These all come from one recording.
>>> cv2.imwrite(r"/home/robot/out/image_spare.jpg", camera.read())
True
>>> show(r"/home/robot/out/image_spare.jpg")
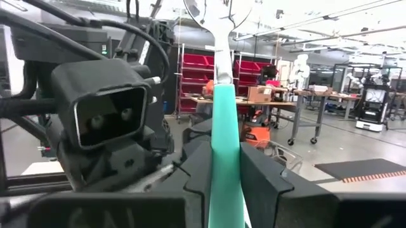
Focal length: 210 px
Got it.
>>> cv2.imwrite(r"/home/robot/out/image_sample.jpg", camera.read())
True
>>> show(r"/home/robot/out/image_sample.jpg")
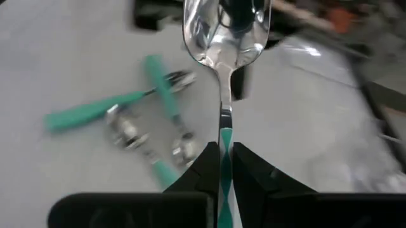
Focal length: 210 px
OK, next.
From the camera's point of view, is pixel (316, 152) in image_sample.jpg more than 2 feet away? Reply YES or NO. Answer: NO
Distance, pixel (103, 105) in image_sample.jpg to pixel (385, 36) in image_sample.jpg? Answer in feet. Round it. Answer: It comes to 2 feet.
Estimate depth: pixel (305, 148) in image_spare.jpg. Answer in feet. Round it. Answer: Depth: 11 feet.
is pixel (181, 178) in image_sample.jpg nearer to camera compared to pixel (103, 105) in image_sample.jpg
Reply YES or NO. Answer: YES
